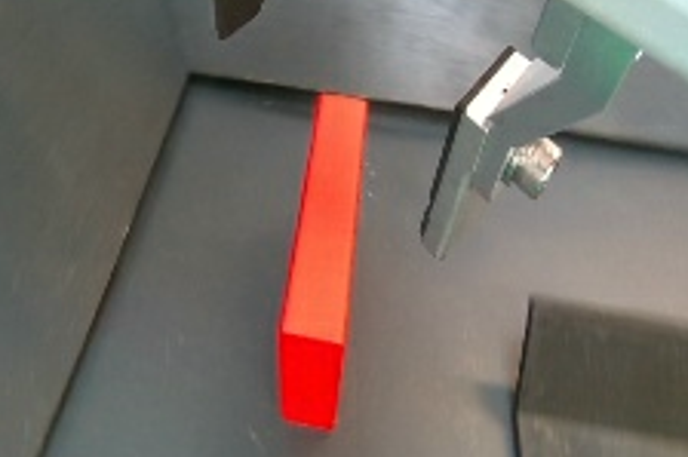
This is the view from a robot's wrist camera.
How far off is the red block from whoever took this picture in cm? A rough figure will do. Spell it out.
eighteen centimetres
To grasp the red block, what opening width is needed in cm? A rough figure will do. Spell it out.
two centimetres
